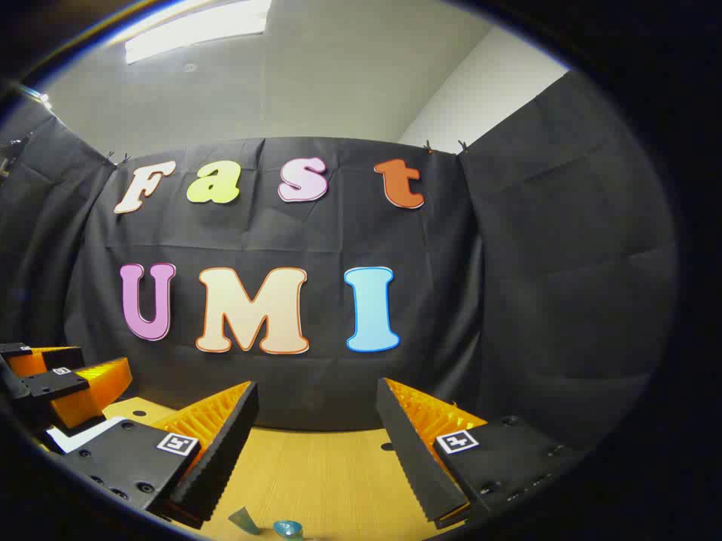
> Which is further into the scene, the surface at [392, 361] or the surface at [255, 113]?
The surface at [255, 113].
